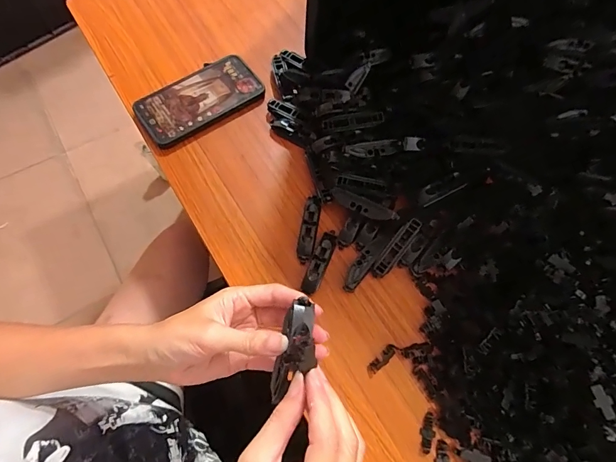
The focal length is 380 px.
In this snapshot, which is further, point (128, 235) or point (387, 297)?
point (128, 235)

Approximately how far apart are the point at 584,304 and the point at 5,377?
19.31 inches

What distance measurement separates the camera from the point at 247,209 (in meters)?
0.458

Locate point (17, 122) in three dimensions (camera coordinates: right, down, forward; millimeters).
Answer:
(-948, -353, 1233)

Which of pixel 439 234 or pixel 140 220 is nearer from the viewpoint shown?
pixel 439 234

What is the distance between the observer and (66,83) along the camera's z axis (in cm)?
127.6

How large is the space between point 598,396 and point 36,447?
440 mm

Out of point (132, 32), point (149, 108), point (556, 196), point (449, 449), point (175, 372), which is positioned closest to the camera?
point (175, 372)

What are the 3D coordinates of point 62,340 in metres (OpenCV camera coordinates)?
(-0.191, 0.085, 0.294)

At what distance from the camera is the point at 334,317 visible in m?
0.398

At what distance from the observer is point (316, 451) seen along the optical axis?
206 mm

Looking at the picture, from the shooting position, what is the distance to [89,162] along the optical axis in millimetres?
1223

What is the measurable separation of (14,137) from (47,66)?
30.0cm

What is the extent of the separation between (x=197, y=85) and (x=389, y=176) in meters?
0.285

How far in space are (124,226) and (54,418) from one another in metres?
0.937

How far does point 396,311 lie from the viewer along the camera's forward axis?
16.10 inches

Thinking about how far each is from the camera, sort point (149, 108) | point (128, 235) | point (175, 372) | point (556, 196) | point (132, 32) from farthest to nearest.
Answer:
point (128, 235) > point (132, 32) > point (149, 108) > point (556, 196) > point (175, 372)

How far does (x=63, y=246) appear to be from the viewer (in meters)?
1.118

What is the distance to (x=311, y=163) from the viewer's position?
46.5 cm

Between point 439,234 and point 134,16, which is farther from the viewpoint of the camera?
point 134,16

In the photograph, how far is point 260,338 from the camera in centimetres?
26.3

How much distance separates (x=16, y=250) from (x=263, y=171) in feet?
3.304

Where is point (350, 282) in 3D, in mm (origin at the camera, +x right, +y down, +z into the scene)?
(46, 56, 408)
